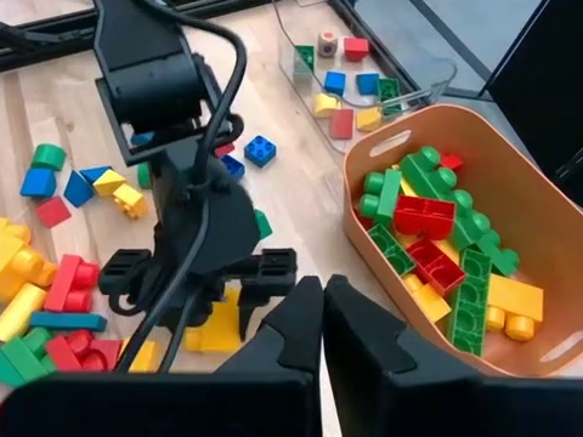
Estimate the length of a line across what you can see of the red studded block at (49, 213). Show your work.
Physical span ≈ 3.5 cm
Opposite edges: (39, 218), (66, 205)
Span in pixels = √((66 − 39)² + (218 − 205)²) = 30 px
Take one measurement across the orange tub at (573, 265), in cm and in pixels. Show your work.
Physical span ≈ 28.1 cm
Opposite edges: (365, 137), (582, 354)
Span in pixels = √((582 − 365)² + (354 − 137)²) = 307 px
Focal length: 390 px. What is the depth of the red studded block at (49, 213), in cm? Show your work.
Depth = focal length × physical span / span in pixels = 390 × 3.5 / 30 = 45.5 cm
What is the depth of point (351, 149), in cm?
41.5
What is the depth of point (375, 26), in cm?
65.3
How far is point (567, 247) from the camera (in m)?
0.411
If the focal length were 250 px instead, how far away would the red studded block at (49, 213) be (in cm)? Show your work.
Depth = focal length × physical span / span in pixels = 250 × 3.5 / 30 = 29.2 cm
